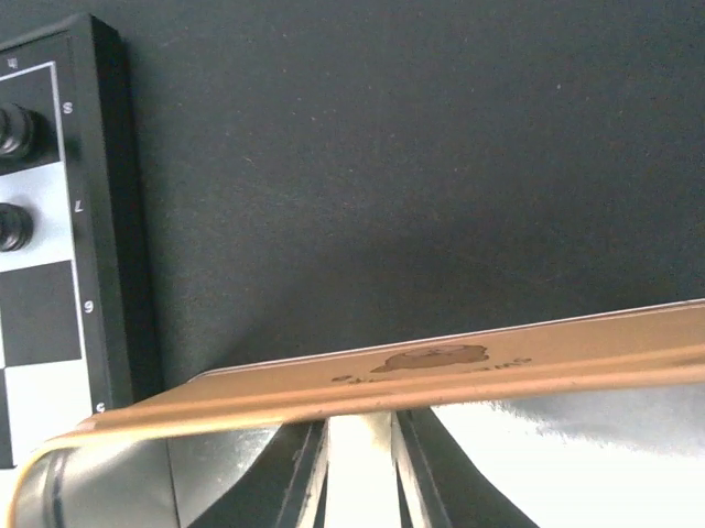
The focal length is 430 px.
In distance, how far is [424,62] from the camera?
124 millimetres

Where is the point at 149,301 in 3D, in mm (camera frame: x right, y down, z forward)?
(-64, 12, 138)

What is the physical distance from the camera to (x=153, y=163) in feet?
0.468

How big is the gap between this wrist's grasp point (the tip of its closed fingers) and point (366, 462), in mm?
34

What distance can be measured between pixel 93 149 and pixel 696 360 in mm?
156

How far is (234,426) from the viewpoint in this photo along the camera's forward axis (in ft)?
0.244

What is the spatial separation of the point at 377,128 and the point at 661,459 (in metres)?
0.113

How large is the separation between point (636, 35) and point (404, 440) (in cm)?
11.7

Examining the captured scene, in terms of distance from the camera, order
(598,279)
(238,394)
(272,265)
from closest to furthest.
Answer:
(238,394) → (598,279) → (272,265)

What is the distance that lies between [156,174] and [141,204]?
0.011 meters

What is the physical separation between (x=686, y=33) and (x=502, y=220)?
6.4cm

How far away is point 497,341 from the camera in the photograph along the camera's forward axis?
0.101 meters

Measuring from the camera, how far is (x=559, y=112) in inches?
4.51

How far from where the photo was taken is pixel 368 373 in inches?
3.60

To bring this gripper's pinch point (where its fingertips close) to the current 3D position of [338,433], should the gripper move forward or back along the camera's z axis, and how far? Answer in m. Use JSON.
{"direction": "forward", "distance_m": 0.028}

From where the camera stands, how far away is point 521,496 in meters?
0.112

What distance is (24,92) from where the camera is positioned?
0.138m

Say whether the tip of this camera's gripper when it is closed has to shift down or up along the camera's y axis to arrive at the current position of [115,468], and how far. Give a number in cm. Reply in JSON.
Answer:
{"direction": "down", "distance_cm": 2.1}

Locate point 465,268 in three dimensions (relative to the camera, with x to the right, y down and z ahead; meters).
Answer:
(0.032, 0.001, 0.119)

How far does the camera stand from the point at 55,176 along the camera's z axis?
0.135 meters

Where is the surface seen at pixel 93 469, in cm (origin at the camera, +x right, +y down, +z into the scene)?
(-6.3, 5.1, 10.6)

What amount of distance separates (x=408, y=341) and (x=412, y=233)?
0.031m

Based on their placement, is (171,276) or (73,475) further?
(171,276)

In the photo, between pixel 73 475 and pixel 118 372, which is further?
pixel 118 372

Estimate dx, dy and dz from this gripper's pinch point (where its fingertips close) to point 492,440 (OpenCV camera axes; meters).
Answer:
(0.036, 0.013, 0.018)

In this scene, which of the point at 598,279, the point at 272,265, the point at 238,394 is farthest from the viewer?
the point at 272,265

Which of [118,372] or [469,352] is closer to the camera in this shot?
[469,352]
